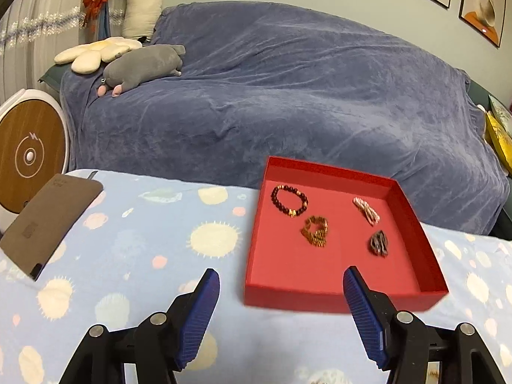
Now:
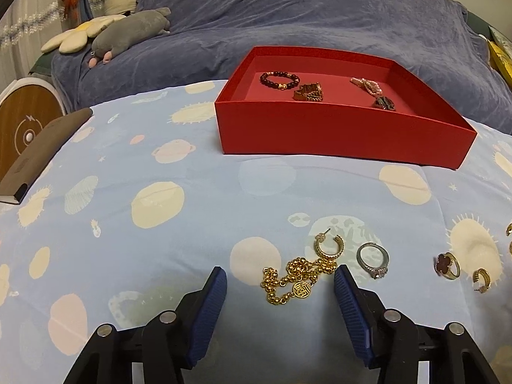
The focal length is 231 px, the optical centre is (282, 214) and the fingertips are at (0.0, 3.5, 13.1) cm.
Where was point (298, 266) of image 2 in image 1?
out of view
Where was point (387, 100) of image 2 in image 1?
[382, 237]
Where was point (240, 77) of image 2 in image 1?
[258, 213]
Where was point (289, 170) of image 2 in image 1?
[297, 331]
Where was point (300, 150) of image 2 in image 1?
[306, 311]
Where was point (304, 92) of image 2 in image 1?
[312, 229]
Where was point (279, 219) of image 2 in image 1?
[288, 372]
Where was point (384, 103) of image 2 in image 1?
[379, 244]
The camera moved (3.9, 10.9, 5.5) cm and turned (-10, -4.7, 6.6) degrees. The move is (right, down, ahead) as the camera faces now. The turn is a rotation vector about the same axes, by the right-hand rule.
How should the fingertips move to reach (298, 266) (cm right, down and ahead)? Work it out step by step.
In image 1: out of view, so can't triangulate
Estimated depth ≈ 12.8 cm
Right of the camera = (x - centre x) × depth / focal length = (298 - 282) × 12.8 / 231 = 0.9 cm
Down from the camera = (y - centre y) × depth / focal length = (266 - 214) × 12.8 / 231 = 2.9 cm
Offset = (right, down, depth) - fingertips = (0.9, 2.9, 12.8) - (0.0, 3.5, 13.1) = (0.9, -0.6, -0.3) cm
Between the fingers? yes
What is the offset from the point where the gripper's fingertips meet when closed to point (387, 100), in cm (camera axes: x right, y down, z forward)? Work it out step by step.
In image 1: (382, 237)
Lens distortion: too large to triangulate
Estimated depth ≈ 24.9 cm
Right of the camera ≈ 13.4 cm
Down from the camera ≈ -14.7 cm
Offset = (right, down, depth) - fingertips = (13.4, -14.7, 24.9) - (0.0, 3.5, 13.1) = (13.4, -18.2, 11.8) cm
Between the fingers? no
